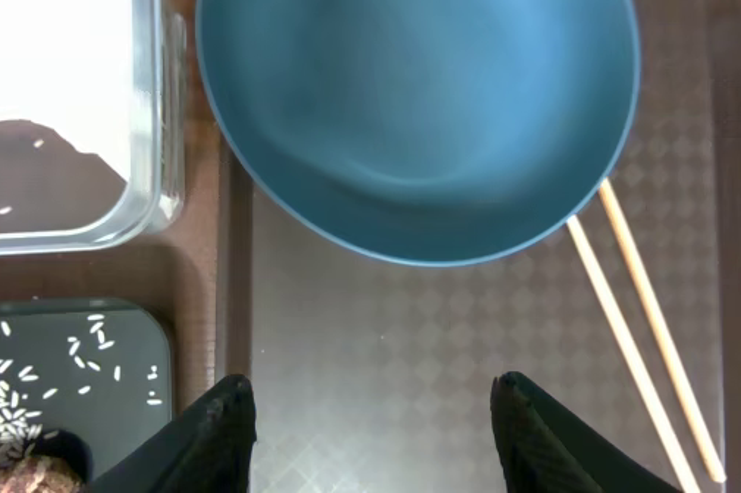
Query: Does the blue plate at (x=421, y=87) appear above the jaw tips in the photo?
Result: Yes.
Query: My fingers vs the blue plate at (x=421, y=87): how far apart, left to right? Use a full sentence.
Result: I need to move sideways to line up with the blue plate at (x=421, y=87), and the move is 1.0 inches right.
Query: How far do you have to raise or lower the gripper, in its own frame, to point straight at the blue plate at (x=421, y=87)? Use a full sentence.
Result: Aligning the fingers with the blue plate at (x=421, y=87), as seen in the wrist camera, takes a vertical move of 1.1 inches up.
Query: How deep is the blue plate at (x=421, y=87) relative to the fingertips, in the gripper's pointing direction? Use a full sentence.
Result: Measured along the approach axis, the fingertips are short of the blue plate at (x=421, y=87) by 7.6 inches.
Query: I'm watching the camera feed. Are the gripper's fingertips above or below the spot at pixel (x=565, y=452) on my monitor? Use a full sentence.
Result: The gripper's fingertips appear above the spot at pixel (x=565, y=452) in the image.
